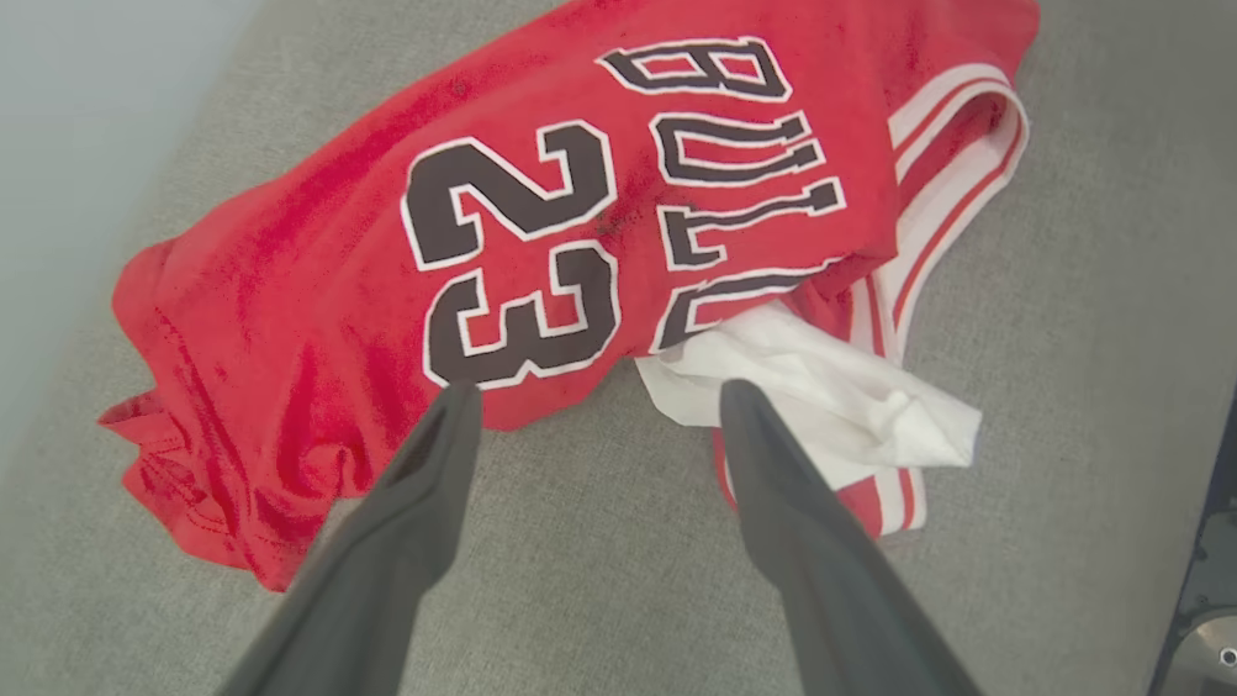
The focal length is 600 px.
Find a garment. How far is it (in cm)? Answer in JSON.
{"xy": [645, 167], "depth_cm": 20.8}
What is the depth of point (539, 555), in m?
0.23
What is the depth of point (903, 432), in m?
0.16
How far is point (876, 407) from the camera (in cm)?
16.2
